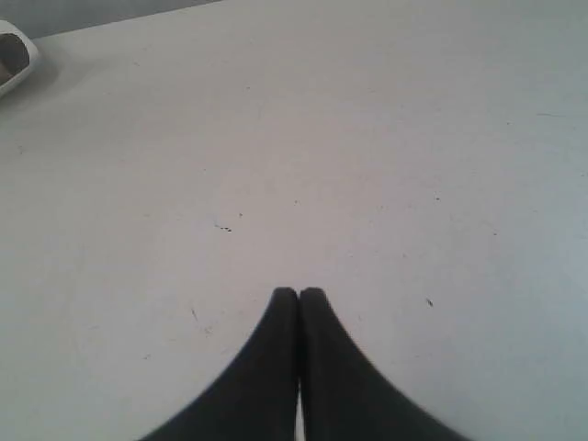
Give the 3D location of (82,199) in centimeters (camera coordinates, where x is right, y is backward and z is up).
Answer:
(-16.9, -36.6, 0.0)

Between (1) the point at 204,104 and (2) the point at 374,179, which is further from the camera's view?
(1) the point at 204,104

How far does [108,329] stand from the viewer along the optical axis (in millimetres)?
270

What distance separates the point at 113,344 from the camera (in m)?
0.262

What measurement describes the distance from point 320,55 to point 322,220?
25.3 cm

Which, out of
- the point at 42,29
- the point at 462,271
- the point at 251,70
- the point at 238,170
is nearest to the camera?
the point at 462,271

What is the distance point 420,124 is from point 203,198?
0.183m

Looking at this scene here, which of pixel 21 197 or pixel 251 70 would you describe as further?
pixel 251 70

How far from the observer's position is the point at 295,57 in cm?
49.7

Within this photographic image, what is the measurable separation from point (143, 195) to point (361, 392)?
315 mm

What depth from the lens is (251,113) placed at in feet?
1.389

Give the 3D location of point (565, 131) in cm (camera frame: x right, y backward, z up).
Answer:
(19.9, -33.2, 5.0)

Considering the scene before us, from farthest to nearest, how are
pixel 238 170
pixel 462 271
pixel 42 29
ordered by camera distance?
pixel 42 29
pixel 238 170
pixel 462 271

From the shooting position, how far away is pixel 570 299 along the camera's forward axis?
235mm

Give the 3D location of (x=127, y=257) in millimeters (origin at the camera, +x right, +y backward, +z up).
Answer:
(-113, -310, -39)

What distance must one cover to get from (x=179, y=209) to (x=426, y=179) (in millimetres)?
181

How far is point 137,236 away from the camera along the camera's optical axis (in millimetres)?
324

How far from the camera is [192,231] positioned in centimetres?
31.8

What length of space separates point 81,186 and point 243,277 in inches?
7.29

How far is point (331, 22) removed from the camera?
0.556 metres

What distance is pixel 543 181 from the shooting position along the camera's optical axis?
299 mm

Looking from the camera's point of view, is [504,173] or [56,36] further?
[56,36]

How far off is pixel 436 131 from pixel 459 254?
126 millimetres
